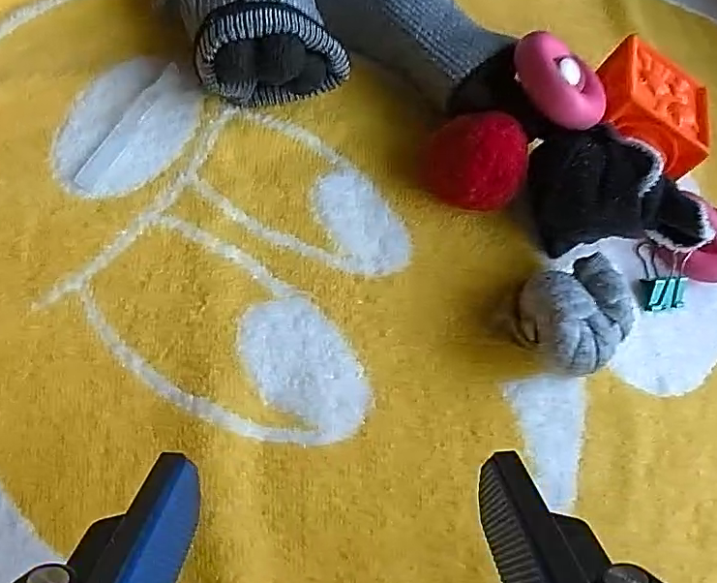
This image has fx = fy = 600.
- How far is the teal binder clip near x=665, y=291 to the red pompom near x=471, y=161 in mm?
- 122 mm
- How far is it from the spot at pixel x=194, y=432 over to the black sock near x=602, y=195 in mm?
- 170 mm
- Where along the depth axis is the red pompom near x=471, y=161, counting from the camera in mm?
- 216 mm
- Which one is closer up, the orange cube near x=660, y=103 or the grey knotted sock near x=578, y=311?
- the grey knotted sock
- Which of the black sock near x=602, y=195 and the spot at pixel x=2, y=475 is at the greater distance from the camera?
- the black sock near x=602, y=195
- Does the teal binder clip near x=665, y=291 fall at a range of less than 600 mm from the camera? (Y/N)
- Y
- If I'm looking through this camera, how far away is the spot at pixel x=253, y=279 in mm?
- 209 mm
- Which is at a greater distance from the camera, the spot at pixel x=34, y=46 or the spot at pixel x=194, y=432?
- the spot at pixel x=34, y=46
